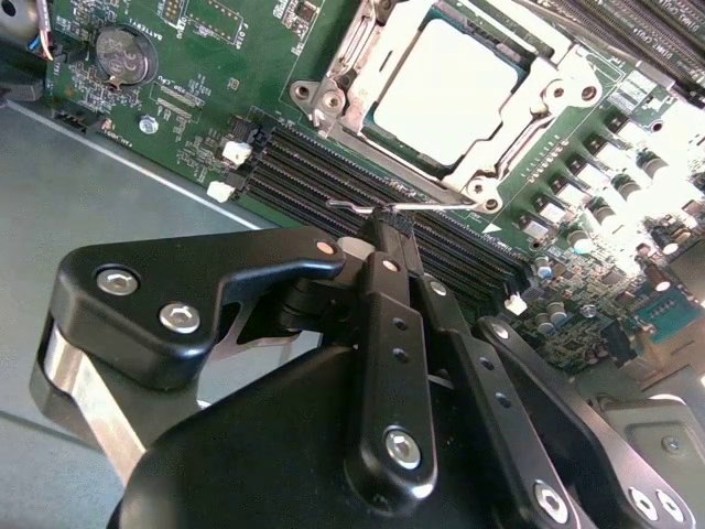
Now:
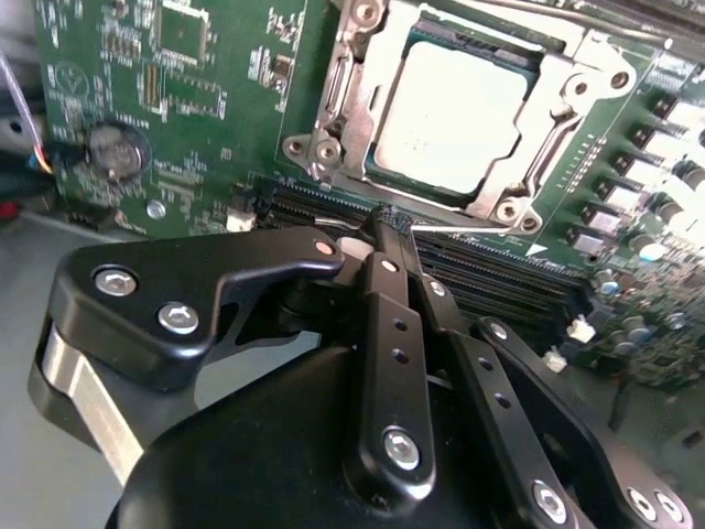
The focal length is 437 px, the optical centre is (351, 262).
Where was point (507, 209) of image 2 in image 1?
[476, 187]
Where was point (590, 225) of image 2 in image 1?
[541, 214]
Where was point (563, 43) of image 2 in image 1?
[552, 50]
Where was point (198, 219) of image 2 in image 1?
[189, 143]
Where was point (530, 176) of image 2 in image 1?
[502, 162]
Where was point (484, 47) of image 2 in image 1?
[488, 38]
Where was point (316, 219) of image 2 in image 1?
[306, 165]
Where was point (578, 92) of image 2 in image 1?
[556, 95]
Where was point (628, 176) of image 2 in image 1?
[579, 177]
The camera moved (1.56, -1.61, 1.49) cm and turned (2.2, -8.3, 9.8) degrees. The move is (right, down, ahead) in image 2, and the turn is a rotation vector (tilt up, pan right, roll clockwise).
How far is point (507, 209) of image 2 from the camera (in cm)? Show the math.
Same point in image 1: (476, 187)
Lens distortion: small
With the camera's turn undone = (476, 187) rotated by (-2.2, 8.3, -9.8) degrees = (532, 174)
Parallax in y = 174 − 209 = -35 px
Pixels from centre = 174 − 262 = -88 px
Depth = (focal length × move down − pixels from centre × move ahead) ÷ parallax = (437 × (-1.61) − (-88) × 1.49) ÷ (-35) = (-703.57 − (-131.12)) ÷ (-35) = -572.45 ÷ (-35) = 16.4 cm
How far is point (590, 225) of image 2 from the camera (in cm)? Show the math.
Same point in image 1: (541, 214)
Lens distortion: small
With the camera's turn undone = (541, 214) rotated by (-2.2, 8.3, -9.8) degrees = (610, 188)
Parallax in y = 188 − 225 = -37 px
Pixels from centre = 188 − 262 = -74 px
Depth = (focal length × move down − pixels from centre × move ahead) ÷ parallax = (437 × (-1.61) − (-74) × 1.49) ÷ (-37) = (-703.57 − (-110.26)) ÷ (-37) = -593.31 ÷ (-37) = 16.0 cm
